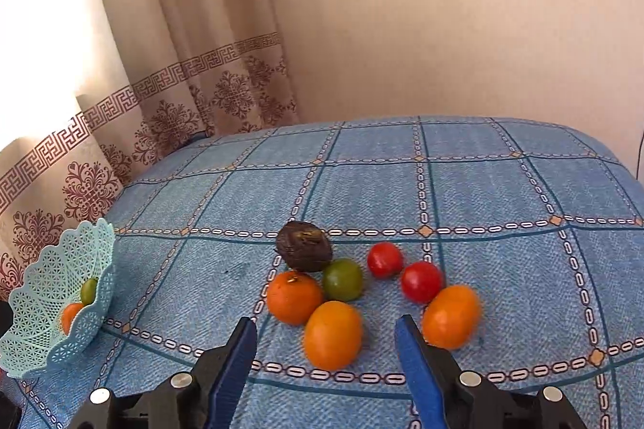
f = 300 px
Input: quick one: does the blue checked cloth at (424, 179) move right or left to get to the dark avocado?
[A] left [B] right
Output: [A]
Input: Which way in the image, up or down, should the robot move the green tomato at (342, 280) to put it at the blue checked cloth at (424, 179)?
[A] down [B] up
Output: [B]
Input: Which way in the image, up or down, should the robot move the dark avocado to put it at the blue checked cloth at (424, 179)?
[A] up [B] down
Output: [A]
Input: With an aperture of 0.08 metres, is the gripper too narrow for the dark avocado?
[A] Yes [B] No
Output: [B]
Input: To reach the blue checked cloth at (424, 179), which is stationary, would the dark avocado move closer to the camera or farther from the camera?
[A] closer [B] farther
Output: [B]
